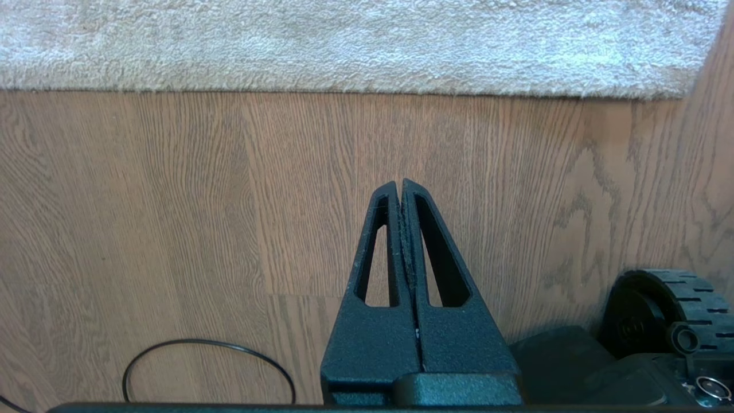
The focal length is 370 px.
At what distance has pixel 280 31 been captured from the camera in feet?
1.242

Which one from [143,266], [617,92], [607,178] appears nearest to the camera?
[617,92]

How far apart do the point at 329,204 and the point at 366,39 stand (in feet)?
0.642

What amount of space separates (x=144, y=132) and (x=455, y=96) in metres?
0.368

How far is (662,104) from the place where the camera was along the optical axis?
40.1 cm

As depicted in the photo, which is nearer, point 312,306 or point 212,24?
point 212,24

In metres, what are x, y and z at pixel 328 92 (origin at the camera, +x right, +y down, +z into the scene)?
(-0.043, -0.137, 0.411)

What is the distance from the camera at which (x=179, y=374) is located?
23.87 inches

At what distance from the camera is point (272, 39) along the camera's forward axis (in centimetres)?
38.2

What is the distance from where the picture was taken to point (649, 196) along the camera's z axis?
0.446 m

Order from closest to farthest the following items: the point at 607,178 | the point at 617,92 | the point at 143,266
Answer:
1. the point at 617,92
2. the point at 607,178
3. the point at 143,266

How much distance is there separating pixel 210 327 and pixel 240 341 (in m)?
0.050

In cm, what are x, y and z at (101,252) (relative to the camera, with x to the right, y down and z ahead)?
(-37.3, 5.2, 51.8)

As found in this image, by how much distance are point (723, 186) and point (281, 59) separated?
0.532 meters

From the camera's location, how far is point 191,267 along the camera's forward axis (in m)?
0.521

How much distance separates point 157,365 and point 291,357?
0.224 meters

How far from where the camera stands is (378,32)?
0.375m

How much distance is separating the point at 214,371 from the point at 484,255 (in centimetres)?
46.3

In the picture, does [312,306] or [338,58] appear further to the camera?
[312,306]

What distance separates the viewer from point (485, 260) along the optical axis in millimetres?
493

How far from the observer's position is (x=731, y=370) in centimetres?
32.8

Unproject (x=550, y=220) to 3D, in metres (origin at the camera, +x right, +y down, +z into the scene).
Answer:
(0.232, 0.007, 0.465)

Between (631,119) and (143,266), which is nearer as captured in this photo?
(631,119)
